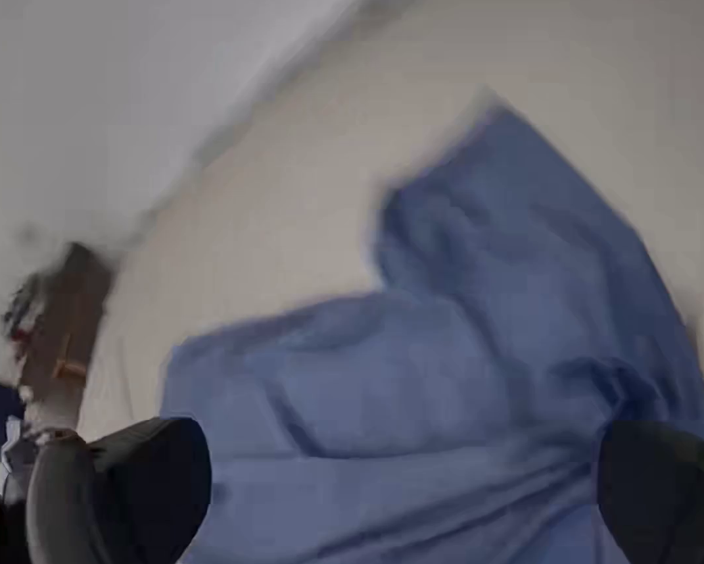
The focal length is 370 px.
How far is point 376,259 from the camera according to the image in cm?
40.2

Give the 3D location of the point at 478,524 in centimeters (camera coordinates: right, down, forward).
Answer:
(8.1, 16.9, 21.5)

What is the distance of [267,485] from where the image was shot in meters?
0.363

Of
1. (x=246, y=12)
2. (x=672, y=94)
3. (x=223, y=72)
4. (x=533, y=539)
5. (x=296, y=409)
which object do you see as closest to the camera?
(x=533, y=539)

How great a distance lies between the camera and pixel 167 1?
0.783 meters

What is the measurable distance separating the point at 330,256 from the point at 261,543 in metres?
0.349

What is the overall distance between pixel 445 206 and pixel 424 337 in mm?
136

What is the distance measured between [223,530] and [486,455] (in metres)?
0.335

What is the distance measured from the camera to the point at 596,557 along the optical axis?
0.153 m

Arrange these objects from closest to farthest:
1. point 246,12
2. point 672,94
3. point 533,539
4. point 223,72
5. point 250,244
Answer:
point 533,539 → point 672,94 → point 250,244 → point 246,12 → point 223,72

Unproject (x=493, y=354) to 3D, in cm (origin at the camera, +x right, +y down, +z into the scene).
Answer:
(10.6, 5.6, 26.7)

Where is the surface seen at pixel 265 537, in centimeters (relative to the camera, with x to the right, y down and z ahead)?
(-9.6, 26.4, 32.9)

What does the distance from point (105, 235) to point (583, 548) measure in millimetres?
1833

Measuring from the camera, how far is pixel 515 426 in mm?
230

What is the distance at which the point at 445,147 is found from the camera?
417mm

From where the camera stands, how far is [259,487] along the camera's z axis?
36.9 centimetres

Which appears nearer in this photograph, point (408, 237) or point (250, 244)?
point (408, 237)

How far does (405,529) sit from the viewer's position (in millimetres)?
245

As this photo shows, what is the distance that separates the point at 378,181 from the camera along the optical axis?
483mm

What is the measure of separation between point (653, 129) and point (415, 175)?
10.51 inches

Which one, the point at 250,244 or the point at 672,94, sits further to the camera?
the point at 250,244

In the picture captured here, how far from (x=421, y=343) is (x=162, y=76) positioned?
1148 mm

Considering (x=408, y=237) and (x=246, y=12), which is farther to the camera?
(x=246, y=12)
